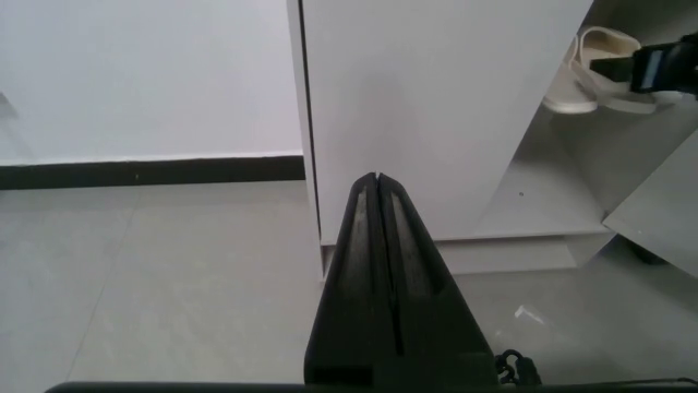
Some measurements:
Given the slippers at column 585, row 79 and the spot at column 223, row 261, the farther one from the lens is the spot at column 223, row 261.
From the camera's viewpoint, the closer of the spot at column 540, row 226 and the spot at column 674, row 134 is the spot at column 674, row 134.
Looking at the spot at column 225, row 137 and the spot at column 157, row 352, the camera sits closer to the spot at column 157, row 352.
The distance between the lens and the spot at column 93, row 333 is six hundred twenty-one millimetres.
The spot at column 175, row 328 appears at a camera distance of six hundred thirty millimetres.
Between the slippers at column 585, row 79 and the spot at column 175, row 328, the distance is seven hundred forty-seven millimetres.
